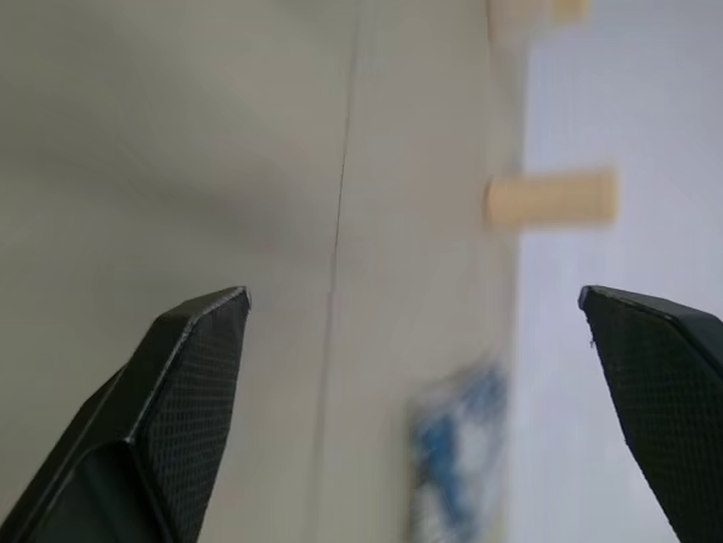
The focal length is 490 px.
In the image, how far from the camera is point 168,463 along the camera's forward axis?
0.203 feet

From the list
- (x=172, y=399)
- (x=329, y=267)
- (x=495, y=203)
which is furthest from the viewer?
(x=495, y=203)

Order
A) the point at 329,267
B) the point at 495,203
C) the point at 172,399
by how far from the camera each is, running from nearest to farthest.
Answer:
1. the point at 172,399
2. the point at 329,267
3. the point at 495,203

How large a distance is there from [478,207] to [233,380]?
0.374 m

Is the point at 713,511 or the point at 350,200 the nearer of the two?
the point at 713,511

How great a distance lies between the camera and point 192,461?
6.8 cm

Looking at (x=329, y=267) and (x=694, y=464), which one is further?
(x=329, y=267)

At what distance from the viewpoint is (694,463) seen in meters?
0.069

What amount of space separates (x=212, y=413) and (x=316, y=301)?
114 millimetres

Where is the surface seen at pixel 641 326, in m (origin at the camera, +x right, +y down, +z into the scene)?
(0.046, 0.009, 0.080)

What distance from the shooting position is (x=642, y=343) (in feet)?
0.264

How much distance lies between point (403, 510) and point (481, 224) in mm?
264

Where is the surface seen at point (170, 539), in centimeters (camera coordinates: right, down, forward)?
(-2.6, 3.6, 6.4)

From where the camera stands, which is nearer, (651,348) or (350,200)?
(651,348)

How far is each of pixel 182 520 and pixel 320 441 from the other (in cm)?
13.2

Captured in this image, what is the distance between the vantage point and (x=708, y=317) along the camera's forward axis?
73 millimetres

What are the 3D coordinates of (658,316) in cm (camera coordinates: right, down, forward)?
(4.6, 0.7, 7.5)

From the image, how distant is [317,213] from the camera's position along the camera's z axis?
0.635ft

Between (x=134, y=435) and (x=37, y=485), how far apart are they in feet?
0.036

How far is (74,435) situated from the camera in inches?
2.23

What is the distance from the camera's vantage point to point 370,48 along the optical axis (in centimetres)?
23.4

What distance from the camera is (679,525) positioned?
7.1 centimetres

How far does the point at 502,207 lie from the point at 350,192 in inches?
10.54
